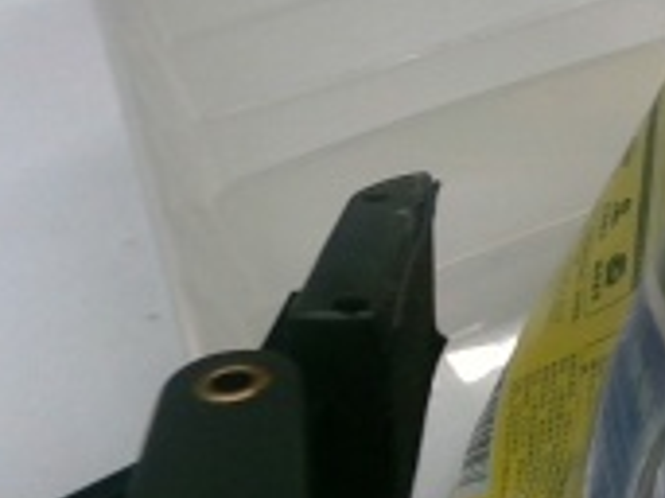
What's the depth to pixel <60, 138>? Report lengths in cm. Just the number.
28.7
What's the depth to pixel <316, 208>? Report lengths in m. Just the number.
0.204
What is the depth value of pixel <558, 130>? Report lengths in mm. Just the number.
213
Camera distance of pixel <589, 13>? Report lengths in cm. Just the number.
20.8
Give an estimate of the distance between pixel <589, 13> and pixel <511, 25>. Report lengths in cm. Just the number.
2.3
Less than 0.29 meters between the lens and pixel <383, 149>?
Yes
